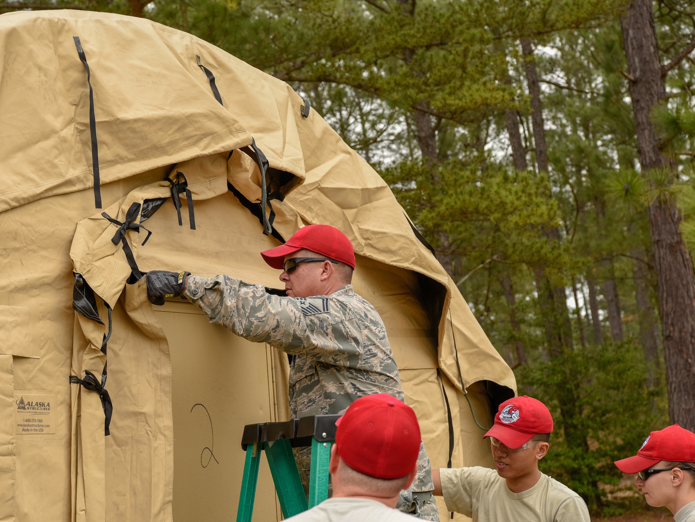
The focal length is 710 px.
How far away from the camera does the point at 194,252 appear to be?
11.5ft

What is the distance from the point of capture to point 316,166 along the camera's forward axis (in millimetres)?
4427

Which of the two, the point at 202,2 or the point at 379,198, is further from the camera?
the point at 202,2

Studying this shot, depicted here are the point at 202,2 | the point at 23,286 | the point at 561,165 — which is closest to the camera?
the point at 23,286

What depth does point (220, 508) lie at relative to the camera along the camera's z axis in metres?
3.46

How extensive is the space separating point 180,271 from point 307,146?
1505 millimetres

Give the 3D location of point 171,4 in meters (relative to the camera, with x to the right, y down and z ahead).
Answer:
(-2.05, -2.98, 8.26)

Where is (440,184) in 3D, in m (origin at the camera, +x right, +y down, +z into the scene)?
(1.26, -1.03, 9.66)

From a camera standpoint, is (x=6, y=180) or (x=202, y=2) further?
(x=202, y=2)

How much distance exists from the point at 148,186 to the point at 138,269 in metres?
0.42

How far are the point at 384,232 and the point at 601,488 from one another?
29.8 feet

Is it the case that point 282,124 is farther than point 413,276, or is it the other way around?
point 413,276

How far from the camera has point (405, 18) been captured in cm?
948

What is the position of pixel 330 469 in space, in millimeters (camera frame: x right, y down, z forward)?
(-45, 537, 1837)

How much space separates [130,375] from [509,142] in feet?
56.1

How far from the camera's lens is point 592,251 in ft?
55.4

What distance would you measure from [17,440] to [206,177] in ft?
4.91

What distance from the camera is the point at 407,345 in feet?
15.4

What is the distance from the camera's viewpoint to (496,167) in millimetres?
17671

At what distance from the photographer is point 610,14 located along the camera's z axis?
974 cm

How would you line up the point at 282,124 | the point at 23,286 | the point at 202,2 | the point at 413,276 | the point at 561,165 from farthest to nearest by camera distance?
the point at 561,165 → the point at 202,2 → the point at 413,276 → the point at 282,124 → the point at 23,286

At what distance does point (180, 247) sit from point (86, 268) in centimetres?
60

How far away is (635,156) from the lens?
16782 millimetres
